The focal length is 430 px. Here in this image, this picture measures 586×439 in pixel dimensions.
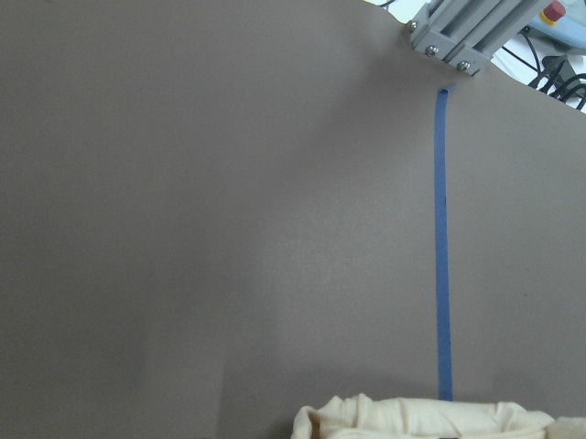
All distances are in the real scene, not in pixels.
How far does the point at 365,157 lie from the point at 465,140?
0.333 feet

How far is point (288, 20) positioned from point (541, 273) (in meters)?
0.27

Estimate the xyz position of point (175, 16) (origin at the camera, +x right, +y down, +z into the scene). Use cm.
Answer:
(-7.7, -13.4, 27.7)

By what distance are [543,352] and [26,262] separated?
1.047ft

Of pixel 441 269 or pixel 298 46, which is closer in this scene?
pixel 441 269

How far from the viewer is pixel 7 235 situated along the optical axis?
0.20m

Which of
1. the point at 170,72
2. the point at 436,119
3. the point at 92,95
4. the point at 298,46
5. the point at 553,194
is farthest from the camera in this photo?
the point at 553,194

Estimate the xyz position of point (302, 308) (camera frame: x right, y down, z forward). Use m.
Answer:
(0.005, 0.048, 0.237)

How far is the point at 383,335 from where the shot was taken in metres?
0.25

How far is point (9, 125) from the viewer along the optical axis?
0.21 m

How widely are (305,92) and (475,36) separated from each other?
0.15 meters

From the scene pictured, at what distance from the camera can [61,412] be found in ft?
0.59

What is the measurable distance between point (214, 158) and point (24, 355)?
136 mm

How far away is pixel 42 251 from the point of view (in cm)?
19.8

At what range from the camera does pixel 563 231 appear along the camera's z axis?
34.7 centimetres

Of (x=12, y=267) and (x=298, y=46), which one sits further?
(x=298, y=46)

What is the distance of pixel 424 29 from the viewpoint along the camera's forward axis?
0.34m

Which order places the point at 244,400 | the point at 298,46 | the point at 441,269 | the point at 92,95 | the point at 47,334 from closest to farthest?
1. the point at 47,334
2. the point at 244,400
3. the point at 92,95
4. the point at 441,269
5. the point at 298,46

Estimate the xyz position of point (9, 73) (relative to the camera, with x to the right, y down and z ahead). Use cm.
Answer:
(-14.9, -7.8, 22.2)

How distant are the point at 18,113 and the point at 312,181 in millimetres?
164

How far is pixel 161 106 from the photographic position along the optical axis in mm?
249

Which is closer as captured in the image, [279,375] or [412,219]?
[279,375]

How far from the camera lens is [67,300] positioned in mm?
195
